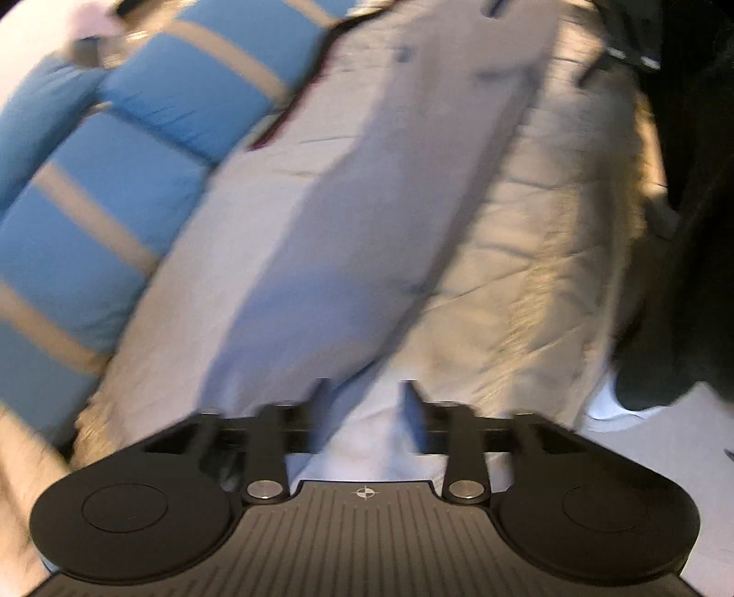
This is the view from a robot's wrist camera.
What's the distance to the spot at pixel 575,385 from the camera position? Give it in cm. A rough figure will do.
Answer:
It's 18 centimeters away.
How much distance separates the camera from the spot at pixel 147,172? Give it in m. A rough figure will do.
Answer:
The depth is 0.46 meters.
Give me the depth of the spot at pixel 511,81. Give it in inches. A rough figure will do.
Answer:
About 9 inches.
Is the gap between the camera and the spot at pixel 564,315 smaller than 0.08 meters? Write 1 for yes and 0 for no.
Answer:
0
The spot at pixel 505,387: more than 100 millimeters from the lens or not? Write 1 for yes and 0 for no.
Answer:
1
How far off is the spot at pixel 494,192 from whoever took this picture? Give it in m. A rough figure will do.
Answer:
Roughly 0.22 meters from the viewpoint.
